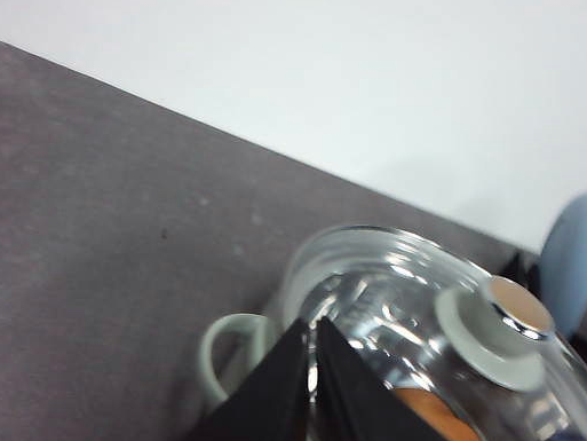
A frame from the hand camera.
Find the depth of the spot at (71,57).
71.8 cm
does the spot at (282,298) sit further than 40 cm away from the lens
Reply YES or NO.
NO
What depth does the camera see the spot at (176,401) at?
38.7 cm
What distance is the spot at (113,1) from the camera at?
67.6 cm
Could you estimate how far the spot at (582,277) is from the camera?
50.8 cm
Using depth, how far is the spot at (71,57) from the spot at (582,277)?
68.3 cm
